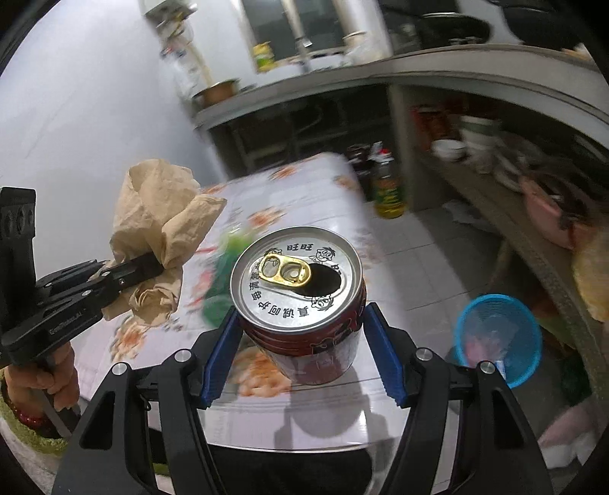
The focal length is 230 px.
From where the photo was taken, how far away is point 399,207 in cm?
110.6

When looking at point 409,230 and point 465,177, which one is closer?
point 465,177

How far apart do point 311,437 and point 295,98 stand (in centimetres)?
124.7

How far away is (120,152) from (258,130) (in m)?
1.128

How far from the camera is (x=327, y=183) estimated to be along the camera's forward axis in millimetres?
539

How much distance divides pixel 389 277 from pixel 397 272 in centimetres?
61.9

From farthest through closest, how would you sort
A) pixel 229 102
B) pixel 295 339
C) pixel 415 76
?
pixel 229 102 > pixel 415 76 > pixel 295 339

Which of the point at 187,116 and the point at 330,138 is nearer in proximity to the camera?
the point at 187,116

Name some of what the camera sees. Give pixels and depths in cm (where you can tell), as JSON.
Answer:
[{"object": "red drink can", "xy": [301, 301], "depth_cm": 9.2}, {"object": "blue basket", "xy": [499, 335]}, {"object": "green bottle", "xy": [225, 274]}]

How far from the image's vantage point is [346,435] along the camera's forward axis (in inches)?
6.05

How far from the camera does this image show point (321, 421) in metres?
0.170

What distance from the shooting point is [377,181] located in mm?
1058

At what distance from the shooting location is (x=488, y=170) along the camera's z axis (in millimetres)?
557

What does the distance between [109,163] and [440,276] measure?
119.0 centimetres

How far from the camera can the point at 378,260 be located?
33.1 cm

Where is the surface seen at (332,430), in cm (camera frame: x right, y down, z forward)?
(2.7, 15.7, 16.1)

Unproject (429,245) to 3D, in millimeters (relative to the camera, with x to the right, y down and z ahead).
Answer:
(559, -26, 918)

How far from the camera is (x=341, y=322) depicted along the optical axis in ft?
0.291
